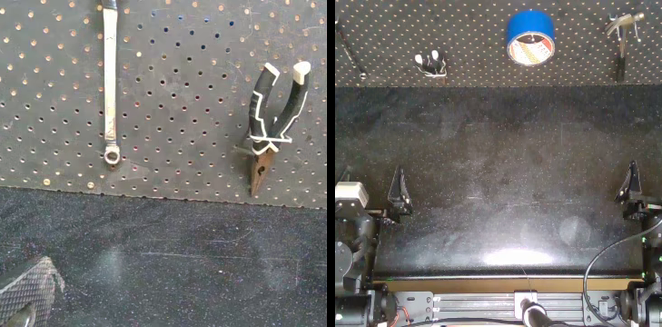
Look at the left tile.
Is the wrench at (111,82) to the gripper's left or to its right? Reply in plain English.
With the gripper as reference, the wrench at (111,82) sits to the left.
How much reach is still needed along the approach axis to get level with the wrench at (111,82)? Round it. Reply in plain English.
Along where the gripper points, the separation between its tips and the wrench at (111,82) is 24 cm.
